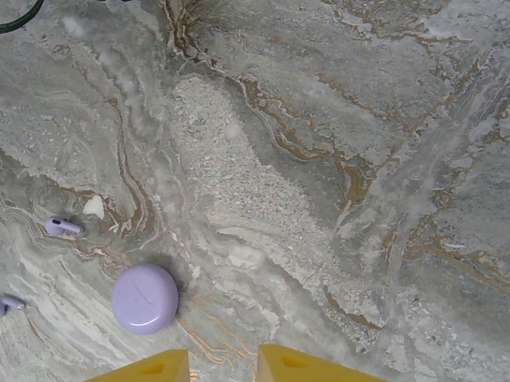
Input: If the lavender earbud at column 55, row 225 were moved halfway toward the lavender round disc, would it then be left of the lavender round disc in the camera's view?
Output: yes
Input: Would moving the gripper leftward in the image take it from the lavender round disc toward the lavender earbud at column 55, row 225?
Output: yes
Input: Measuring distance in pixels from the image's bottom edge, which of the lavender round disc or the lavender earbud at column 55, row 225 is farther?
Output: the lavender earbud
